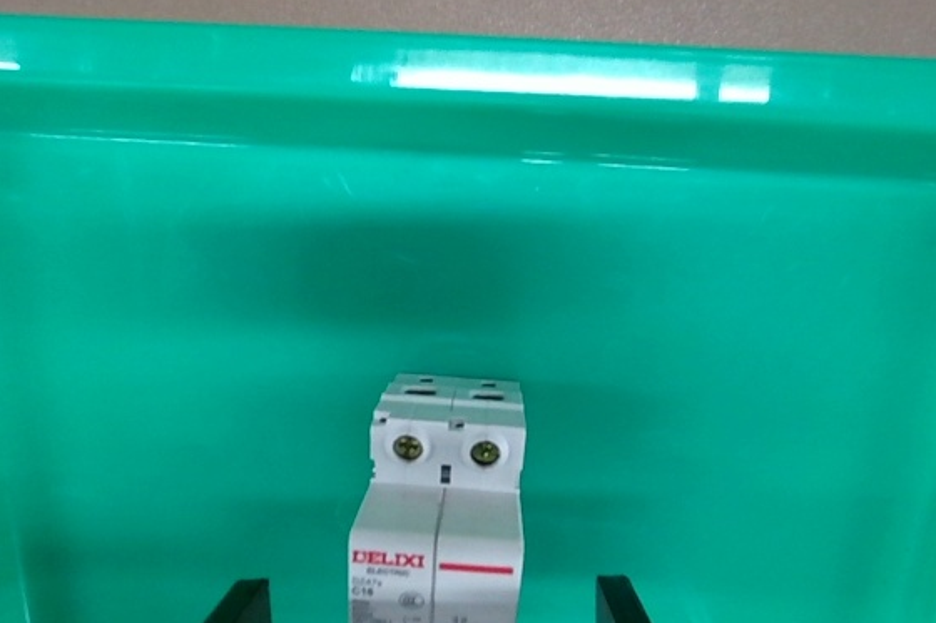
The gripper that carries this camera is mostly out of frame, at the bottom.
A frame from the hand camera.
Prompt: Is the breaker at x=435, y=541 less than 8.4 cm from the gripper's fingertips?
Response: Yes

